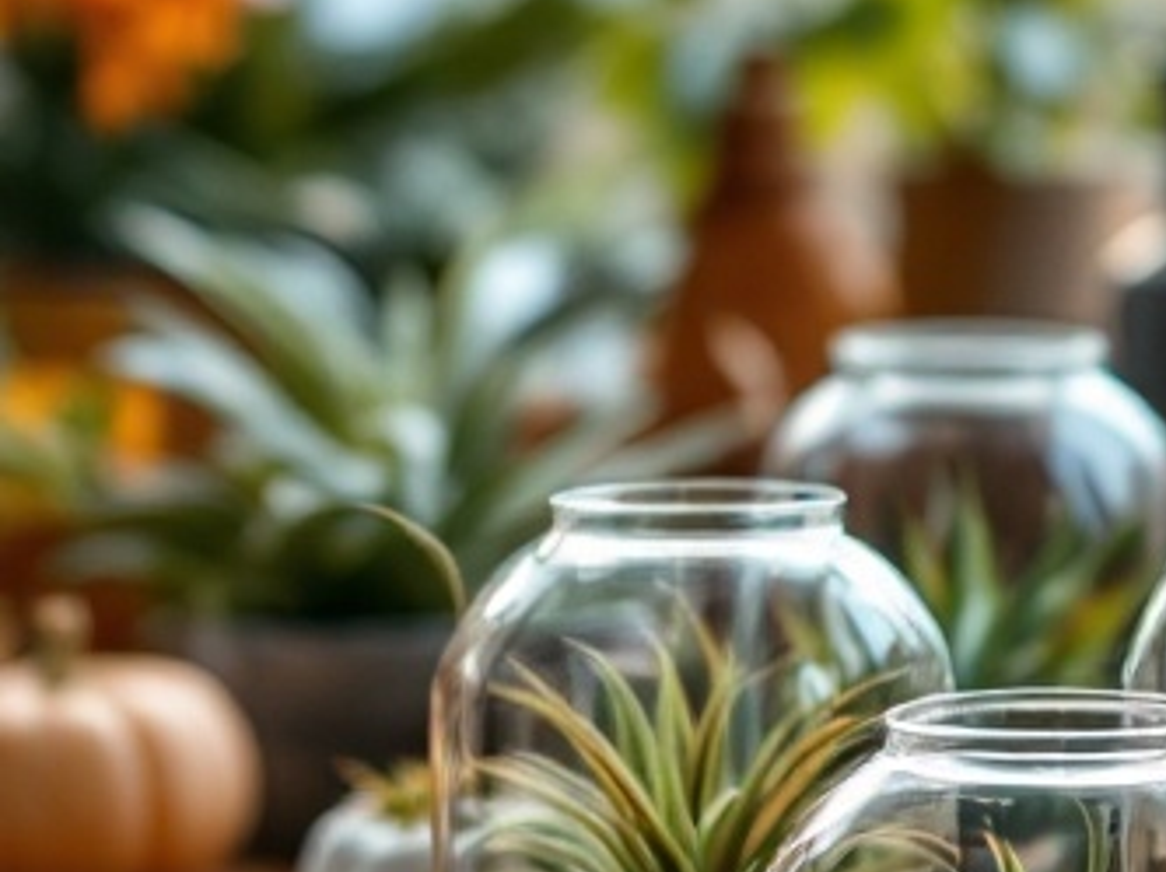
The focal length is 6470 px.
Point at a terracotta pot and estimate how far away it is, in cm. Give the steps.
Pixel: (761, 264)
Opposite edges: (737, 393), (782, 68)
Apparent span = sqrt((782 - 737)**2 + (393 - 68)**2) = 328 px
True span ~ 10.7 cm
Depth = focal length * true span / apparent span = 6470 * 10.7 / 328 = 211.1 cm
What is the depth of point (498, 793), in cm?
151.4
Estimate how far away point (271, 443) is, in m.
1.924
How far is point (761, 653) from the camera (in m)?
1.533
